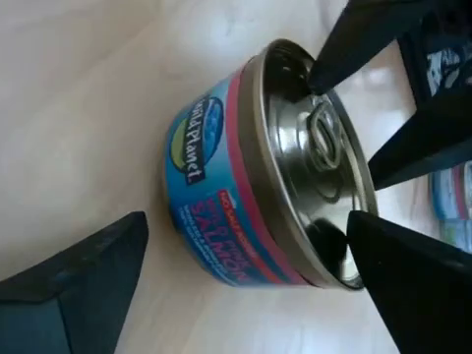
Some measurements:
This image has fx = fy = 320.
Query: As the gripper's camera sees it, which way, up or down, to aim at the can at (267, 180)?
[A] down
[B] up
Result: [B]
